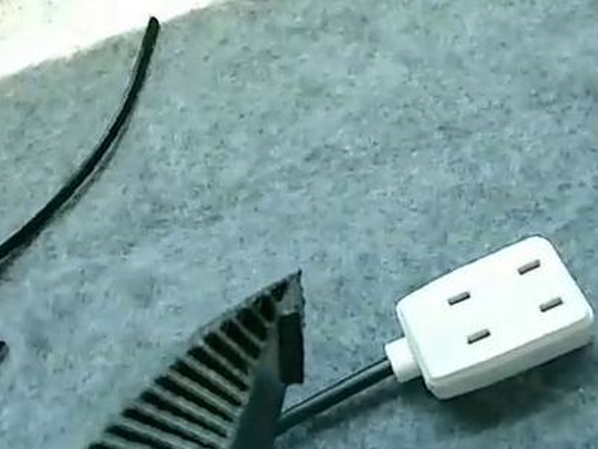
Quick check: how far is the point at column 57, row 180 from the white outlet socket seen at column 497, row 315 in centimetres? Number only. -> 18.3
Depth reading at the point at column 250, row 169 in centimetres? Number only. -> 25.4
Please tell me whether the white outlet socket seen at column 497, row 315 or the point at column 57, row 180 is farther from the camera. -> point at column 57, row 180
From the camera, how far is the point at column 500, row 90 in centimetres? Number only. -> 23.8
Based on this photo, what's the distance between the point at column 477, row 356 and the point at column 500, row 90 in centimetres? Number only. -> 10.2
